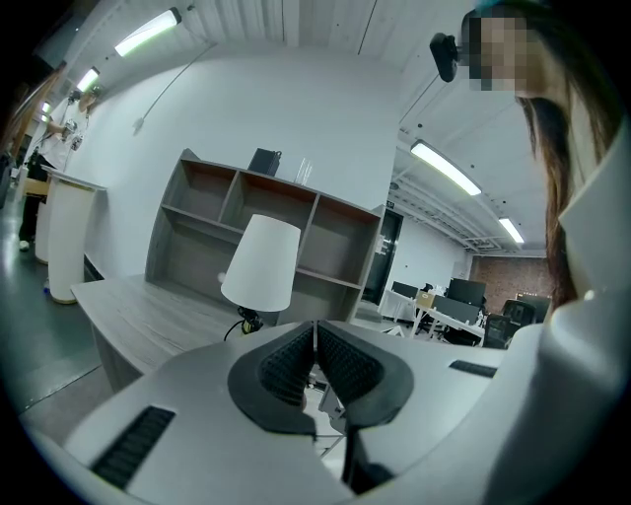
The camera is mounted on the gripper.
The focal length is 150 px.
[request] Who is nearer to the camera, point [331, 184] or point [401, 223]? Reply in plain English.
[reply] Point [331, 184], by the look of it.
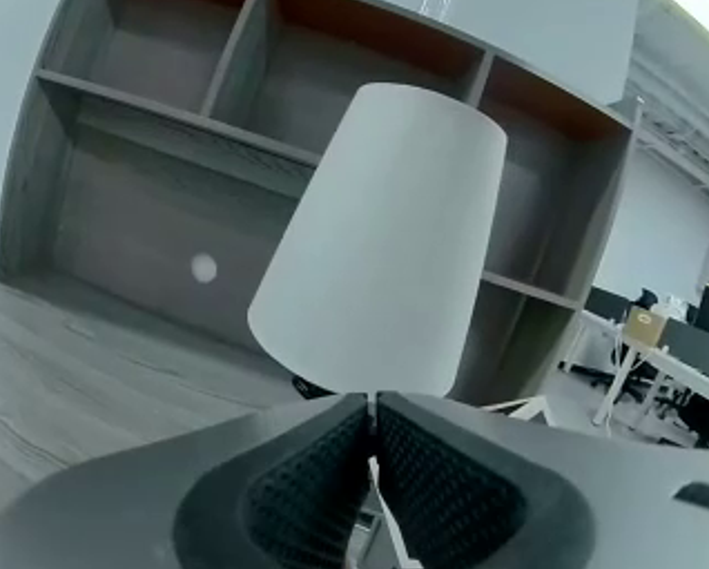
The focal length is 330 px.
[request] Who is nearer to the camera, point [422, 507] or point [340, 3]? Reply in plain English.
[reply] Point [422, 507], by the look of it.
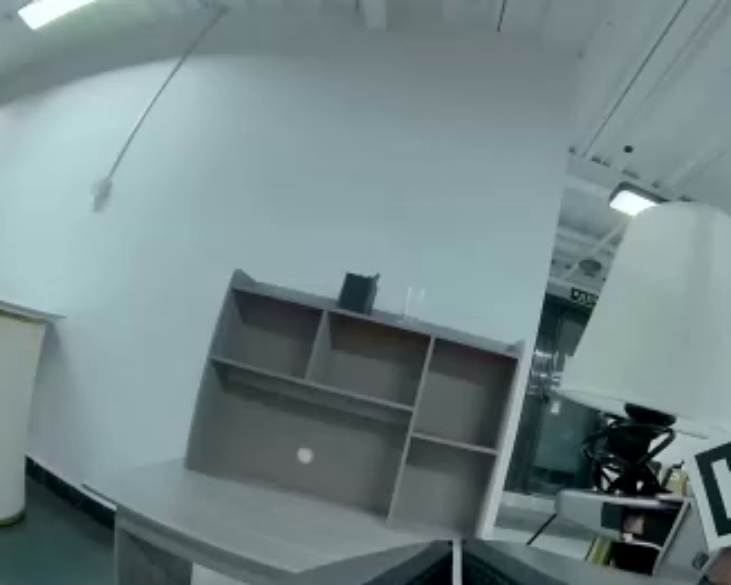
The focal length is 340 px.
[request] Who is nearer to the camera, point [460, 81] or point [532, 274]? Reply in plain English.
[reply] Point [532, 274], by the look of it.
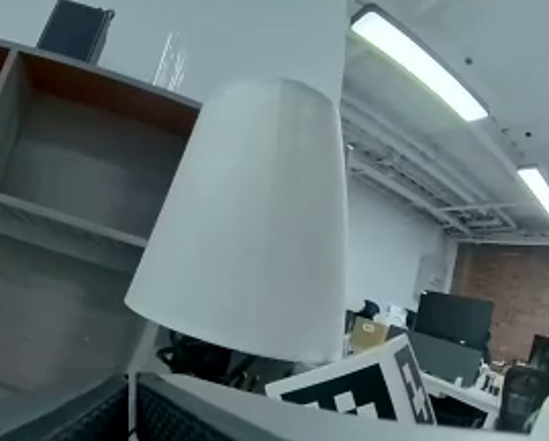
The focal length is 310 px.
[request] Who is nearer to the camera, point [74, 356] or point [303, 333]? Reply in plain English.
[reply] Point [303, 333], by the look of it.
